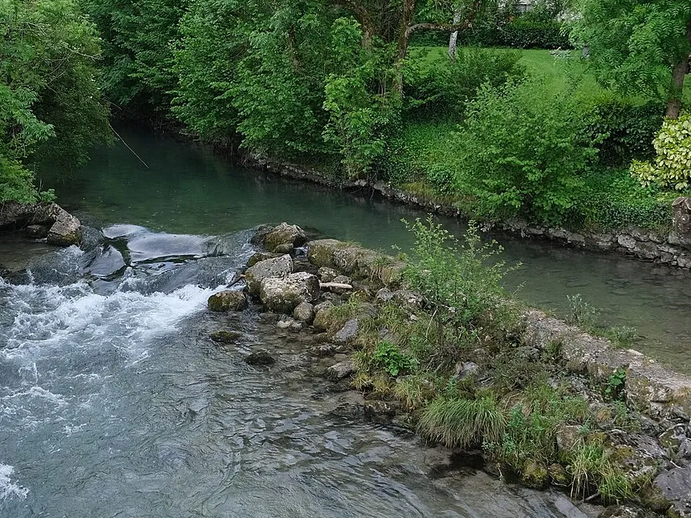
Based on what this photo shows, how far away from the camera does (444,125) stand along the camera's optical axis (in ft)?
91.7

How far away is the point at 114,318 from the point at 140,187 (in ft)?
36.5

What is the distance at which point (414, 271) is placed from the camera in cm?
1541

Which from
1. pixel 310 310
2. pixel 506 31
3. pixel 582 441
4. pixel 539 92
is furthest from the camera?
pixel 506 31

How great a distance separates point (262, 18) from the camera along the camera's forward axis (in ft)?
92.3

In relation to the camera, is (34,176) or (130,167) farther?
(130,167)

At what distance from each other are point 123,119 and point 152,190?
13513 mm

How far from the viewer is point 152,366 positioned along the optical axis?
14.5 m

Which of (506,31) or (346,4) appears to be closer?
(346,4)

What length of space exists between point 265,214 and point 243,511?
14.2 meters

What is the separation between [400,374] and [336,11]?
16262mm

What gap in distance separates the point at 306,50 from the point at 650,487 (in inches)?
768

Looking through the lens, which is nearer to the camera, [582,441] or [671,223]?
[582,441]

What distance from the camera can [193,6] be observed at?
30.1 metres

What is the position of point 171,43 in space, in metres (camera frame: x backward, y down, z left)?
(-30.65, -8.46, 6.86)

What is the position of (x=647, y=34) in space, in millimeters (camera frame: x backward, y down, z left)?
(-20012, -5413, -7055)

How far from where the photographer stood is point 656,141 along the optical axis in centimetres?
2207

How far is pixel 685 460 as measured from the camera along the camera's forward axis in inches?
457

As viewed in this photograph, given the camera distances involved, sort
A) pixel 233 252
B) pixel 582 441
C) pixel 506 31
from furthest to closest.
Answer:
1. pixel 506 31
2. pixel 233 252
3. pixel 582 441

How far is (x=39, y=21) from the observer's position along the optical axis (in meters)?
17.8

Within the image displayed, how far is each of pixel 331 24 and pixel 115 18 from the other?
37.0 feet

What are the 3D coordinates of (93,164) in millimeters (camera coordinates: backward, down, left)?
(-29964, -3596, 9680)

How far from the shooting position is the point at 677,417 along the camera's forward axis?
12.2 metres
